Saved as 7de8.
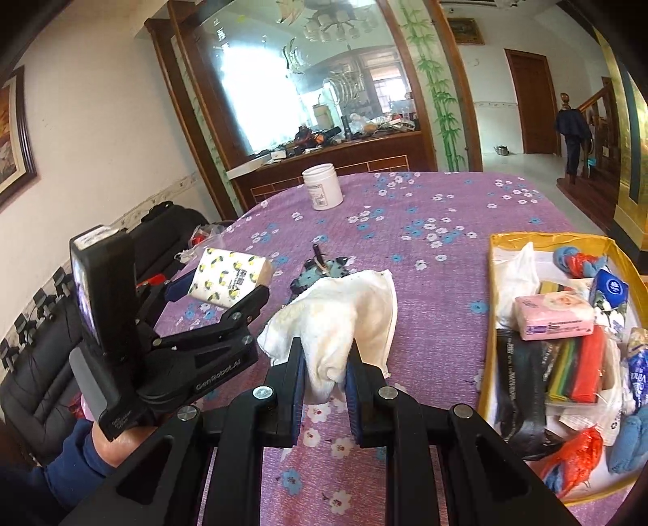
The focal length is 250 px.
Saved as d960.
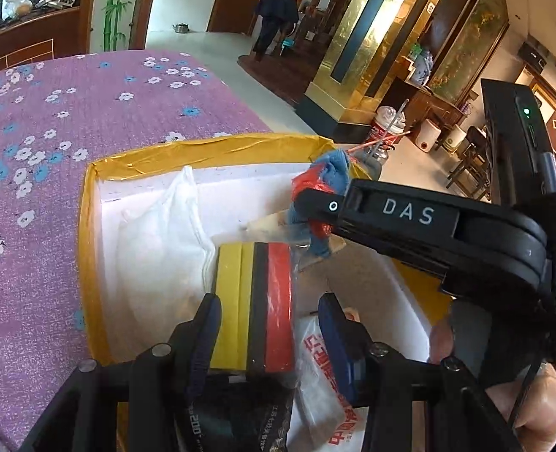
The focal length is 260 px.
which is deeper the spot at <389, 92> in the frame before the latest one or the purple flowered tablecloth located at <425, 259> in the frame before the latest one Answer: the spot at <389, 92> in the frame before the latest one
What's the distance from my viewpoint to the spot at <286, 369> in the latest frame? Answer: 4.5 inches
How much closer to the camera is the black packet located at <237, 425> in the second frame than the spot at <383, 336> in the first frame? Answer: 1.7 inches
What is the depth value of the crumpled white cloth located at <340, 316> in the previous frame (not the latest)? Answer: 4.5 inches
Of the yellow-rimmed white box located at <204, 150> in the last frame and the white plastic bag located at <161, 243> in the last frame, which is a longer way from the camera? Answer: the yellow-rimmed white box
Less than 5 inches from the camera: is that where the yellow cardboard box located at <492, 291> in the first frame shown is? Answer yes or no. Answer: no
